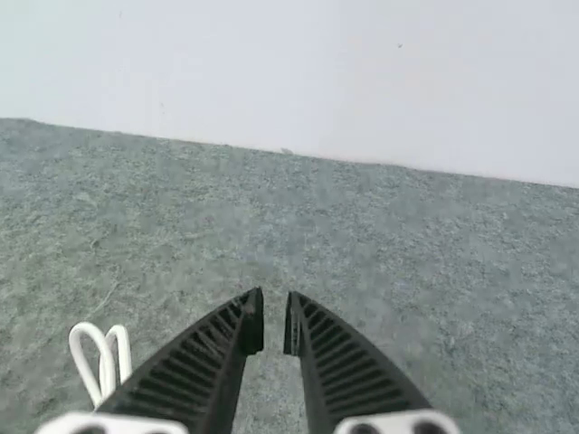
I'd like the distance from the camera to point (529, 344).
A. 0.302 metres
B. 1.376 metres
C. 0.141 metres
D. 0.644 metres
A. 0.302 metres
does point (553, 33) exceed 0.2 metres in distance from the camera
A. No
B. Yes
B. Yes
What's the 3D distance point (72, 153) to point (468, 162)?
A. 0.452 metres
B. 0.768 metres
A. 0.452 metres
Find the real distance, not the image one, between point (529, 344) and point (528, 334). [m]
0.008 metres.
Distance of point (72, 153) from the lens?
A. 0.471 metres
B. 1.411 metres
C. 0.815 metres
D. 2.442 metres
A. 0.471 metres
Point (30, 375) or point (468, 162), which one's closer?
A. point (30, 375)
B. point (468, 162)
A. point (30, 375)
is point (523, 173) further away than 0.3 metres from cam
A. Yes
B. No
A. Yes
What distance is point (528, 334) from the camera at?
A. 0.127 metres
B. 0.307 metres
C. 0.081 metres
D. 0.197 metres
B. 0.307 metres
